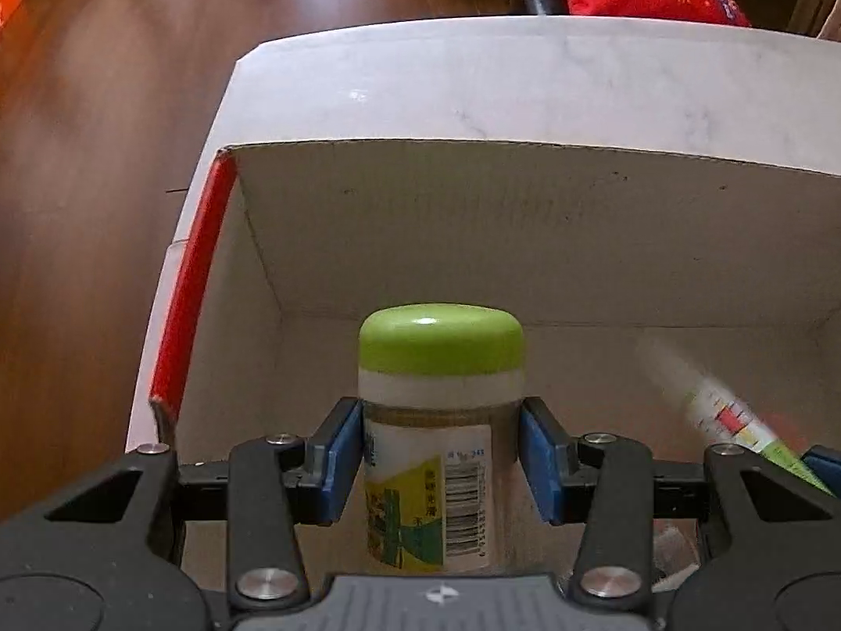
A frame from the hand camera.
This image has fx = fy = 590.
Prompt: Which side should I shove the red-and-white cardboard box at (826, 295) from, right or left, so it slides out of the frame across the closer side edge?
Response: left

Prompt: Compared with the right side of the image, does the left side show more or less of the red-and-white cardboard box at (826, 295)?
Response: less

